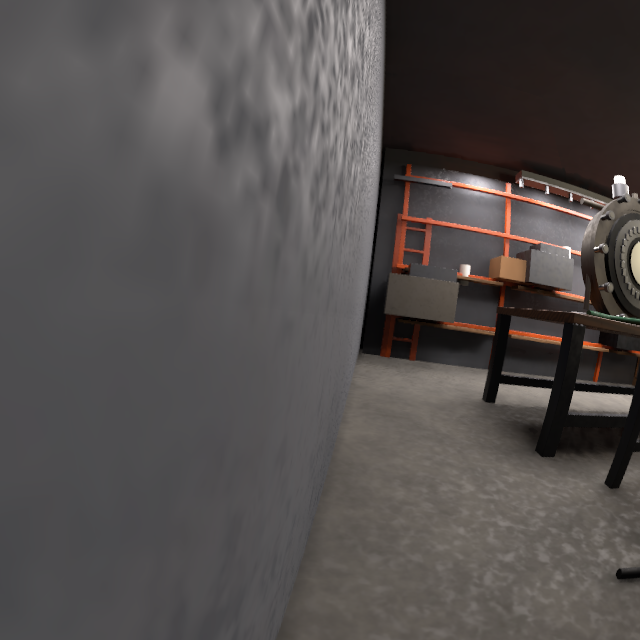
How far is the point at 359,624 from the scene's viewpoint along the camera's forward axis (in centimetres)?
53.9

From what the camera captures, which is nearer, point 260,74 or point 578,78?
point 260,74

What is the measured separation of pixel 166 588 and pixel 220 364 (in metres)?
0.118

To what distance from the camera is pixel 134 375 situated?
0.302 feet

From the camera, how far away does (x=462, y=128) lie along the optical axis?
3.287m

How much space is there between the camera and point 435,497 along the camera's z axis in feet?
3.746

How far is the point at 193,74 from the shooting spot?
88 millimetres

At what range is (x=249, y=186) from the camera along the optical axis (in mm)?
160

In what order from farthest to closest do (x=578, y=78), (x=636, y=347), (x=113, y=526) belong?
(x=636, y=347) > (x=578, y=78) > (x=113, y=526)

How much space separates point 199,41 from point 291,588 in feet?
3.052

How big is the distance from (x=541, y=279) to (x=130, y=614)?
176.96 inches

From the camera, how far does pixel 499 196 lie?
13.104 feet

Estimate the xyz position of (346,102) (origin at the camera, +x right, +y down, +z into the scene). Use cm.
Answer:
(4.2, -34.2, 43.9)

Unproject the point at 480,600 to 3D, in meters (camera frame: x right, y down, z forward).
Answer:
(0.435, 0.760, 0.585)

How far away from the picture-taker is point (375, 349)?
4.415 meters

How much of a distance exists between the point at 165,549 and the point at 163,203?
140mm

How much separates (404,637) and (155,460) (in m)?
0.828

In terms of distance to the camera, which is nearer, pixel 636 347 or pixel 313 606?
pixel 313 606

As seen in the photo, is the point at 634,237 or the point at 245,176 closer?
the point at 245,176

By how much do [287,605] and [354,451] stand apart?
3.199ft

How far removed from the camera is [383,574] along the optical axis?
2.368 feet

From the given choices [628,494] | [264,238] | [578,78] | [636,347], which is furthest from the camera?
[636,347]

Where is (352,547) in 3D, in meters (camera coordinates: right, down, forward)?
(0.100, 0.697, 0.839)
